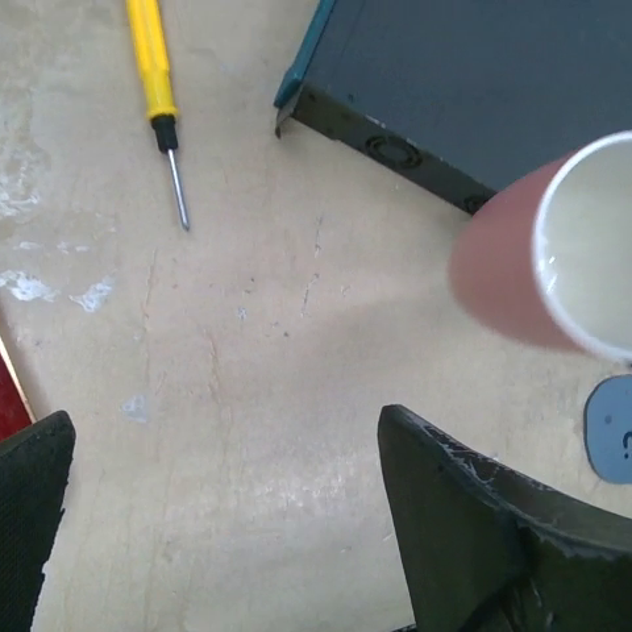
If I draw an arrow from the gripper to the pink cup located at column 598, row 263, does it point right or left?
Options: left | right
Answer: right
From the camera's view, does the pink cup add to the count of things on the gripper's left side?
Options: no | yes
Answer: no
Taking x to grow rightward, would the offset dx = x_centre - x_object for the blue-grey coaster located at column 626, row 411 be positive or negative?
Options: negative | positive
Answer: negative
